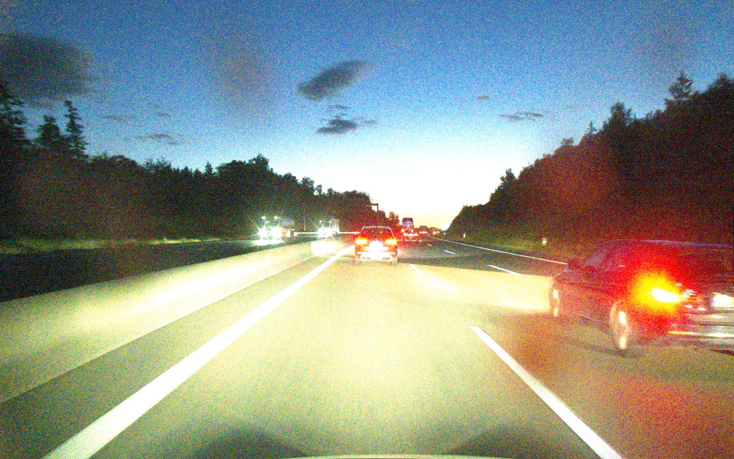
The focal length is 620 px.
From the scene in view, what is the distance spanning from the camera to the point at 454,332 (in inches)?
366

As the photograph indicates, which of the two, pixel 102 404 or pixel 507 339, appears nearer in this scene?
pixel 102 404

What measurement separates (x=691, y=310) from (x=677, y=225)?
102 ft

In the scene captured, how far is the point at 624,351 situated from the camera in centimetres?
798

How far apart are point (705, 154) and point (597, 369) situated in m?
40.4

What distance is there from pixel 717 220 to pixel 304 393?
29107mm

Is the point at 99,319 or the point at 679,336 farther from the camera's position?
the point at 99,319

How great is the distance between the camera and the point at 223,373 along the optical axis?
6565mm

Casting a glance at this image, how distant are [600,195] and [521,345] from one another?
50380mm

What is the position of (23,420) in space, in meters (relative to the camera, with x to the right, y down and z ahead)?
(-2.76, 1.47, 4.88)

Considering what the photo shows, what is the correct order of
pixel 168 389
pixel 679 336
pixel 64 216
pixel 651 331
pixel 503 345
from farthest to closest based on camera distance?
pixel 64 216
pixel 503 345
pixel 651 331
pixel 679 336
pixel 168 389

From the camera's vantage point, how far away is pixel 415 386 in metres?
6.09

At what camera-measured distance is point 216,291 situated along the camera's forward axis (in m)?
12.9

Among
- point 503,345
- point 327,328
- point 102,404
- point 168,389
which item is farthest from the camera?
point 327,328

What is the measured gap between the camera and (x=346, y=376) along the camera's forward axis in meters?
6.58

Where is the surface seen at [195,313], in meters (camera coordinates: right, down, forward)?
(-3.14, 1.46, 10.88)

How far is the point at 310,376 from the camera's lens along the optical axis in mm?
6466

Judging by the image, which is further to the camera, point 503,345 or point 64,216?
point 64,216

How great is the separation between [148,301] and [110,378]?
3.11 meters

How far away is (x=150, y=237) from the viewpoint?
70.3 meters

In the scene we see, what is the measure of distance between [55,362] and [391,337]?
4348 millimetres

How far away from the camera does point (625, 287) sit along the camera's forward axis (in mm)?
7724

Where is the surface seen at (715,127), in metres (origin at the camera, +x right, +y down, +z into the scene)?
(23.05, -6.28, 41.49)
